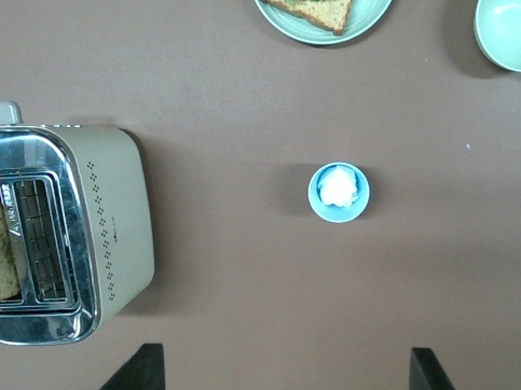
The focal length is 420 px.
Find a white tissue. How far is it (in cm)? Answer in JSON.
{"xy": [338, 191], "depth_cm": 58.0}
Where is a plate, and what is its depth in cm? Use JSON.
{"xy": [371, 2], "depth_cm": 55.3}
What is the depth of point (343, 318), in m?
0.652
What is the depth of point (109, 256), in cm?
49.9
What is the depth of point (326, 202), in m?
0.582
